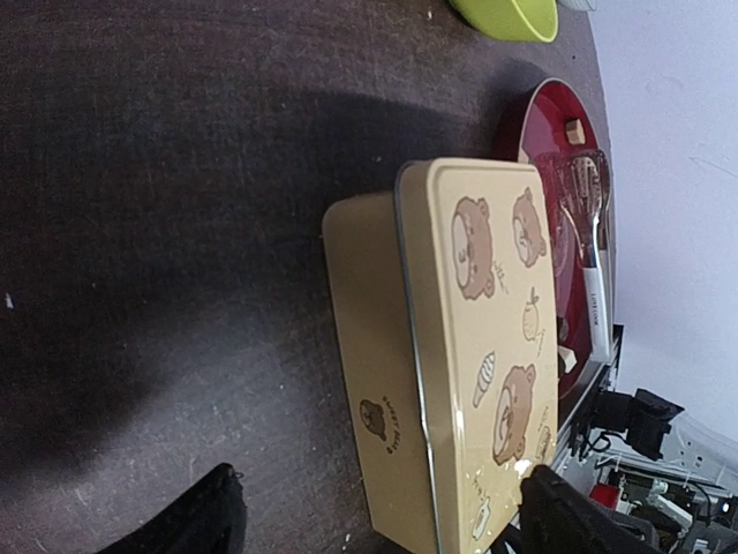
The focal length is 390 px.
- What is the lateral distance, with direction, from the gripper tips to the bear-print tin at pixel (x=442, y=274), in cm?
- 1.9 cm to the right.
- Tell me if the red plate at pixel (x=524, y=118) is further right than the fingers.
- Yes.
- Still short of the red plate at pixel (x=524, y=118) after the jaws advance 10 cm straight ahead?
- Yes.
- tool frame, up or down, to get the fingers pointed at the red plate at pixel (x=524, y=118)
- Up.
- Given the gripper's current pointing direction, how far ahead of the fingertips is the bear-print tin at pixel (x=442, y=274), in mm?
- 52 mm.
